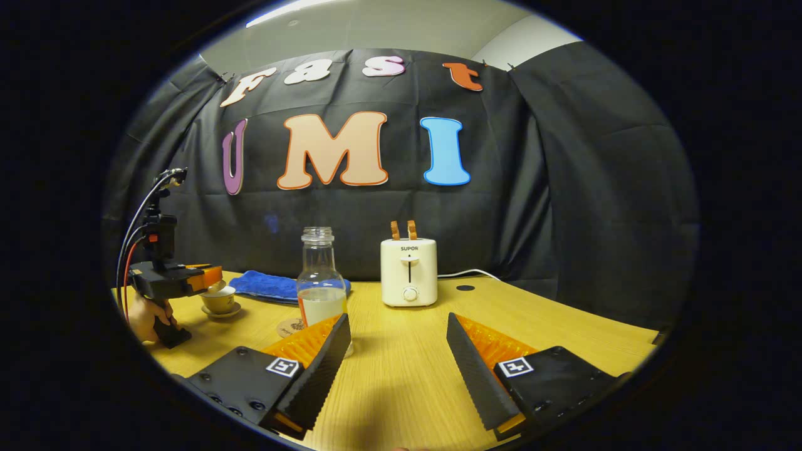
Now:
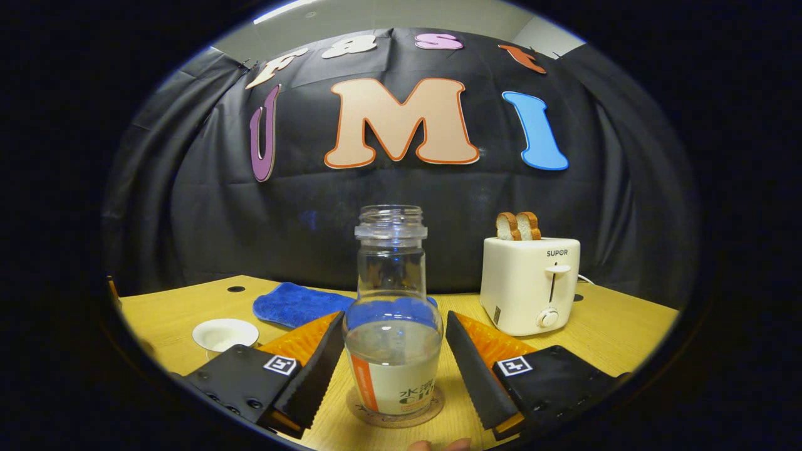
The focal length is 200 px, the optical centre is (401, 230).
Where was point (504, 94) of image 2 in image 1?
[422, 120]
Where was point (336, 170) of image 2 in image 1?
[285, 190]
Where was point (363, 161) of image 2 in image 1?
[303, 184]
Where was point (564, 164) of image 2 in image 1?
[464, 179]
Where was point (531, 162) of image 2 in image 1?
[431, 180]
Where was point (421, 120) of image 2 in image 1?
[346, 151]
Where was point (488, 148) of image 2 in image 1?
[397, 170]
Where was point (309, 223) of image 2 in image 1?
[267, 228]
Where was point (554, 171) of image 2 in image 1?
[454, 186]
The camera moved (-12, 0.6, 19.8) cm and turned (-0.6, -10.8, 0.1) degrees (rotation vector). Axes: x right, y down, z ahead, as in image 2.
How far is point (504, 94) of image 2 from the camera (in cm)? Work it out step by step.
Match in image 1: (422, 120)
Lens distortion: too large to triangulate
Depth by eye ≈ 41.8 cm
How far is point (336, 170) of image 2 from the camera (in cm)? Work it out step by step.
Match in image 1: (285, 190)
Lens distortion: too large to triangulate
Depth by eye ≈ 46.7 cm
